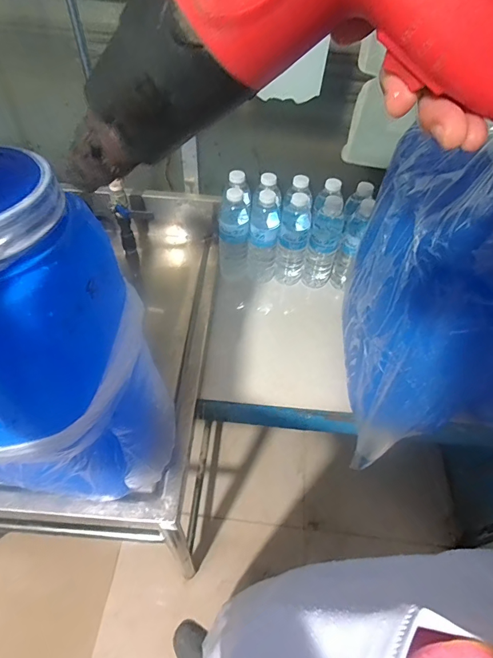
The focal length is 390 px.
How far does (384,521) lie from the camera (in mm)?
1395

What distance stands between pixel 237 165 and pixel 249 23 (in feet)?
2.230

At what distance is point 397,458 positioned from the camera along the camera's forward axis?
1.428 m

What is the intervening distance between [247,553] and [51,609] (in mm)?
688

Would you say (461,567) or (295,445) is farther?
(295,445)

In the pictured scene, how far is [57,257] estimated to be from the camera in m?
0.272

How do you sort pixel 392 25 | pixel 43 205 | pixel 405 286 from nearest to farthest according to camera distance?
pixel 392 25
pixel 43 205
pixel 405 286

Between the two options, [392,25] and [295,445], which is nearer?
[392,25]

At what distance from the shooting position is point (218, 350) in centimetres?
74.2

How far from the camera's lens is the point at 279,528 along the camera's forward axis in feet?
4.366

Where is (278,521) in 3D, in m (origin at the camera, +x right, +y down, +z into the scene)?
(0.111, 0.671, 1.342)

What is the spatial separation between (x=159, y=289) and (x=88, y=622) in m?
1.196

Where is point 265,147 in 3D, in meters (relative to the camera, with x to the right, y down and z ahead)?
(0.037, -0.361, 0.766)

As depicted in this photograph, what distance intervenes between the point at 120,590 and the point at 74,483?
3.525ft

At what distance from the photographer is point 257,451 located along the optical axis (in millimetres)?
1437

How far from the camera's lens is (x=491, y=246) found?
36.7 centimetres

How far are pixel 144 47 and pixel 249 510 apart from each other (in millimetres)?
1404

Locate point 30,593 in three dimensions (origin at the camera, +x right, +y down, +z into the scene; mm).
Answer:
(-726, 885, 1291)

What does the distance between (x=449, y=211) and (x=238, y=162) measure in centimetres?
49.3

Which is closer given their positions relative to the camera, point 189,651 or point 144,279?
point 144,279

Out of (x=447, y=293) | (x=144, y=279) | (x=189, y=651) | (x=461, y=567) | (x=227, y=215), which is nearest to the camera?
(x=461, y=567)

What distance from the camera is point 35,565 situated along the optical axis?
1328mm

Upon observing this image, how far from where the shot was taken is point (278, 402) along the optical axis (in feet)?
2.290
